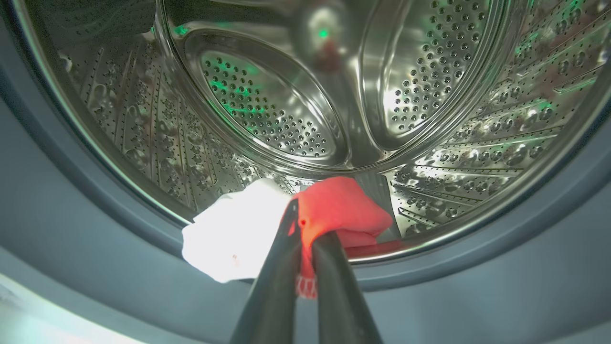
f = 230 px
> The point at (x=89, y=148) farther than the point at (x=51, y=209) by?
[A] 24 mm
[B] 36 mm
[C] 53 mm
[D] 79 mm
B
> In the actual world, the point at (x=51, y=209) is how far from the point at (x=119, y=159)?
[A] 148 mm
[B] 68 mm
B
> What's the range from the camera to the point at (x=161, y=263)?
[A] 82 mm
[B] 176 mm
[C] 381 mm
B
